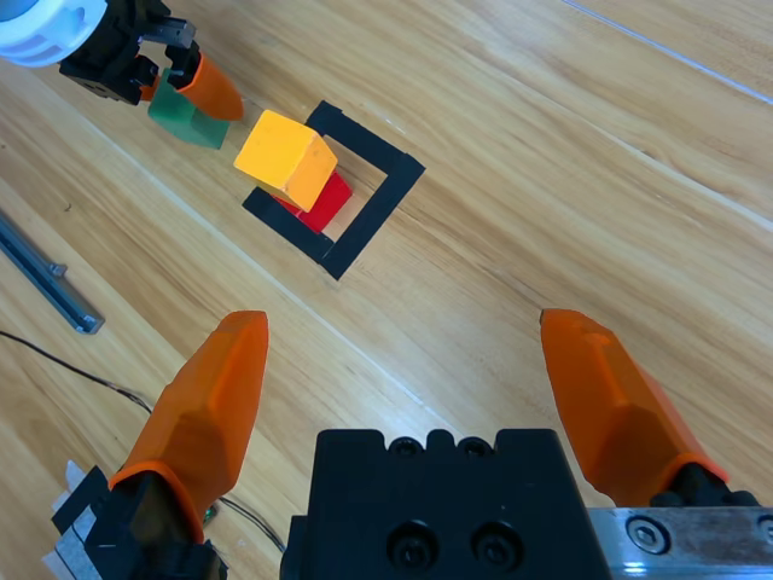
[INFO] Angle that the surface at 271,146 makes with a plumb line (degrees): 89 deg
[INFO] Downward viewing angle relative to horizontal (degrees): 74 deg
